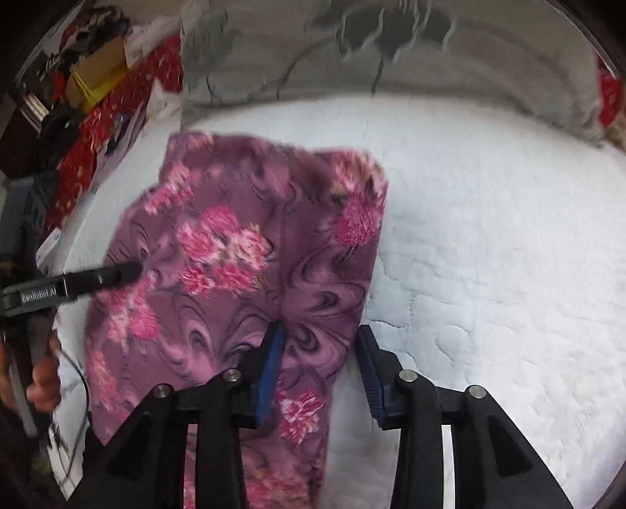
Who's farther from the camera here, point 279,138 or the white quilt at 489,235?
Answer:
point 279,138
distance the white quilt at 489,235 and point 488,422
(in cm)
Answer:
12.8 centimeters
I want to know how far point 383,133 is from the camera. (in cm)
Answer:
19.5 centimeters
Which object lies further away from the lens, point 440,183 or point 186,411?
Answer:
point 440,183
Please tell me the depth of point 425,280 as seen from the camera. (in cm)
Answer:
13.6 centimeters
